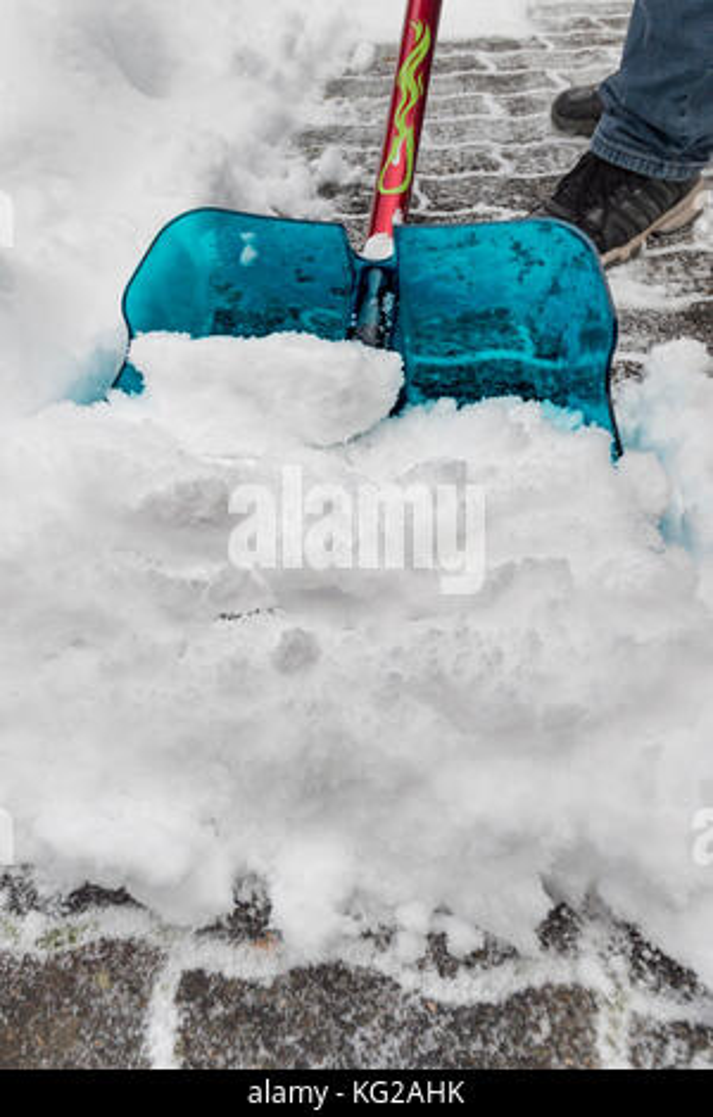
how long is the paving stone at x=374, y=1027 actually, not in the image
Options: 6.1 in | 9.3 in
9.3 in

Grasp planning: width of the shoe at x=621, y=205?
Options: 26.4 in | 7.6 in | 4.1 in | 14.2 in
4.1 in

